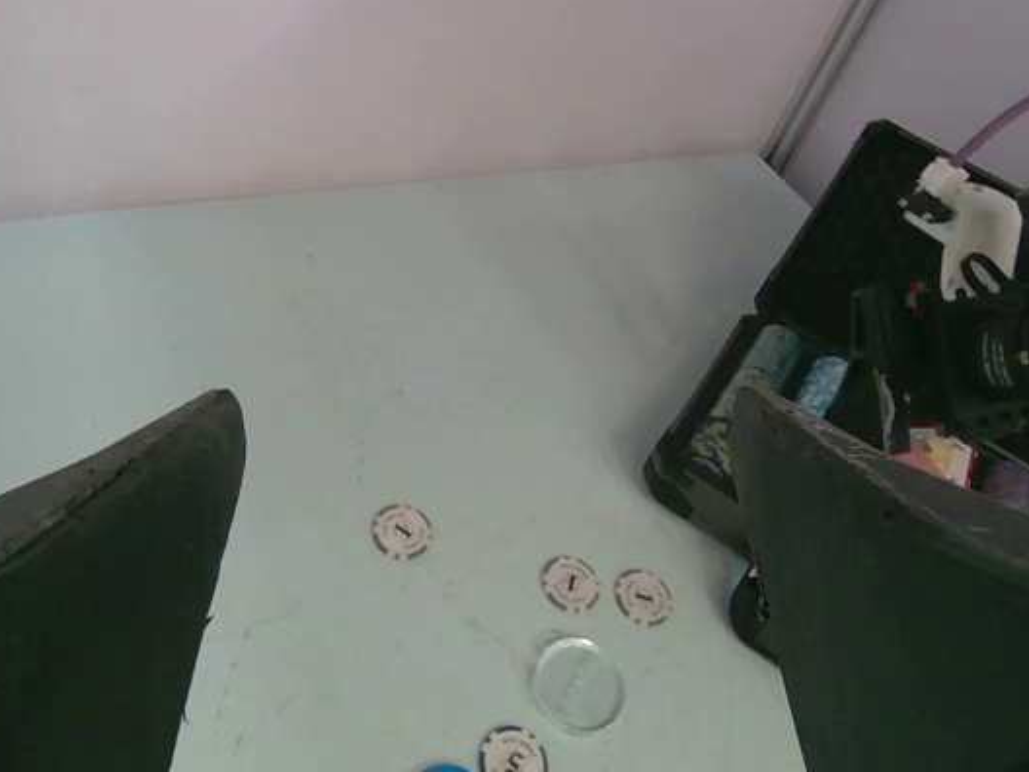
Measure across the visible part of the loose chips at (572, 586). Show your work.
True span: about 4.1 cm
Edges: (547, 561), (591, 605)
Span in the image = sqrt((591 - 547)^2 + (605 - 561)^2) = 62 px
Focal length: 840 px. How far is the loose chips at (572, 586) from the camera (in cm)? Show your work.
Distance = focal length * true span / span in the image = 840 * 4.1 / 62 = 55.5 cm
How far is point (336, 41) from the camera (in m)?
0.69
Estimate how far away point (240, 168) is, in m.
0.74
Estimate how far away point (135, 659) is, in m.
0.10
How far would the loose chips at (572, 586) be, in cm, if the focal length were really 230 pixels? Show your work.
Distance = focal length * true span / span in the image = 230 * 4.1 / 62 = 15.2 cm
